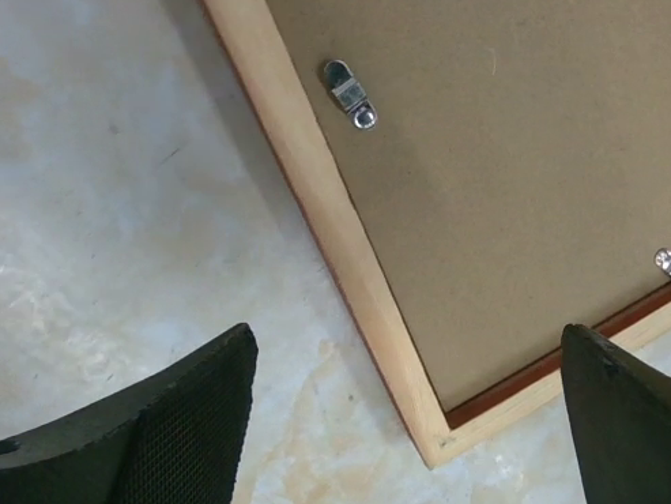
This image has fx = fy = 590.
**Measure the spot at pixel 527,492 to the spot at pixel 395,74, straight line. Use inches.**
8.1 inches

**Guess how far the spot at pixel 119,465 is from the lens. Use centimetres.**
8.2 centimetres

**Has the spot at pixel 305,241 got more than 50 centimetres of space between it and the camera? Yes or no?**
No

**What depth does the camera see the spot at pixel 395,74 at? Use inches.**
7.2 inches

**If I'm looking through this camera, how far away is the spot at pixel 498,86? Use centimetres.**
19.4 centimetres

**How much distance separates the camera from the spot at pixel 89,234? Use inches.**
7.2 inches

